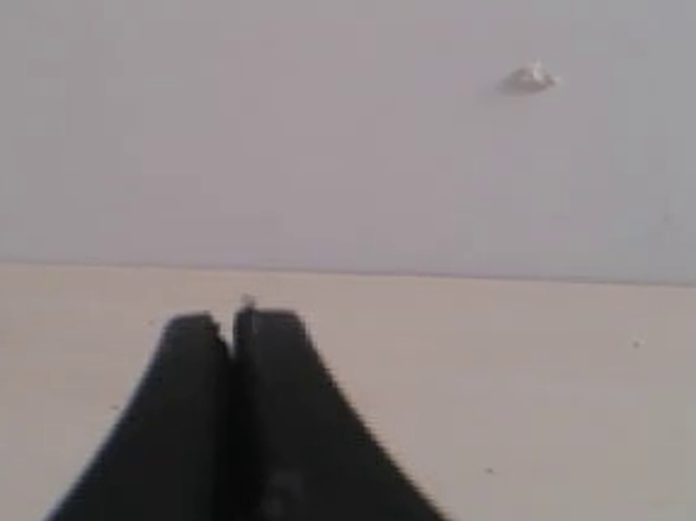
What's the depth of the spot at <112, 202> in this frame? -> The camera is 69.4 centimeters from the spot at <112, 202>.
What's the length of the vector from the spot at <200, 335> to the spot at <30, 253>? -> Looks like 62.1 centimeters.
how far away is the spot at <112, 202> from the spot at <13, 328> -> Estimated: 9.5 centimeters.
